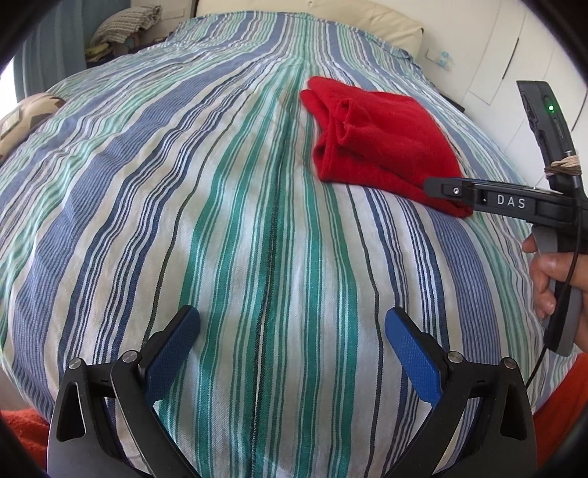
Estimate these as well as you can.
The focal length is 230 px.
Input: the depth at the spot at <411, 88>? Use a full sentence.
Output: The range from the camera to the spot at <411, 88> is 0.615 metres.
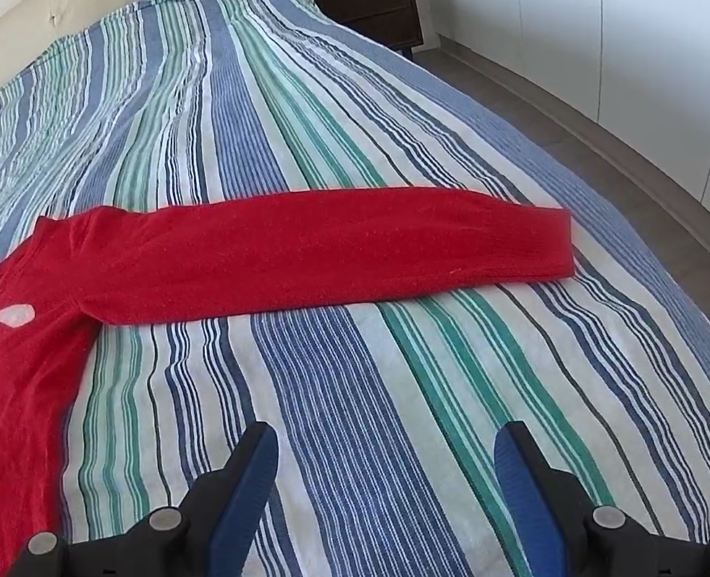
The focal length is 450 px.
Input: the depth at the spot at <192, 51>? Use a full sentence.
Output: The range from the camera to the spot at <192, 51> is 0.948 metres.
